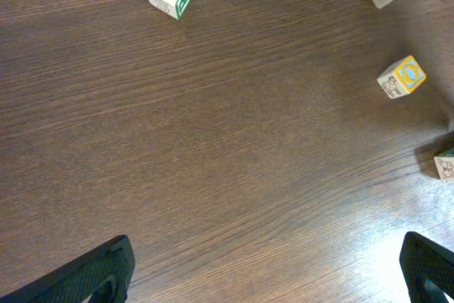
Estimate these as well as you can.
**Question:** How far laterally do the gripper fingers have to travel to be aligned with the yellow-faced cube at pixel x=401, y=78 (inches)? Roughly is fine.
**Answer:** 5 right

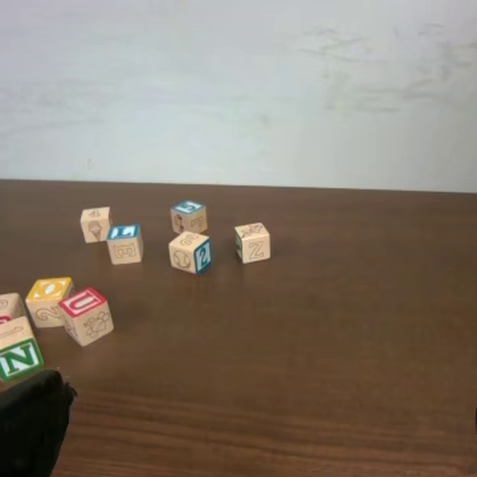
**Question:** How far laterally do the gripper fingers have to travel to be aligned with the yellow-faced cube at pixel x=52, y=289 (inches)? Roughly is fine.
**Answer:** 7 left

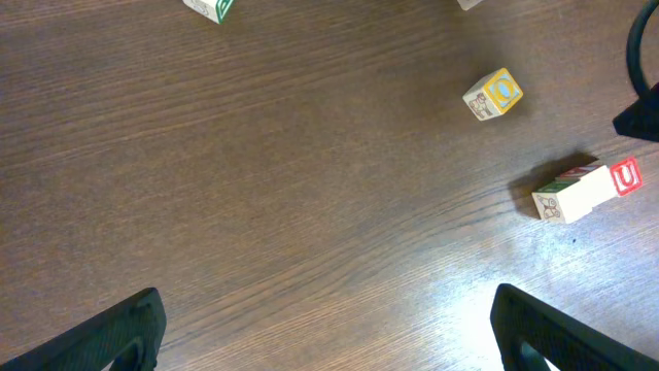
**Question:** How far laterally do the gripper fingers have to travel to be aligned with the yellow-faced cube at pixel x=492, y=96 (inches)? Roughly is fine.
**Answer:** 5 right

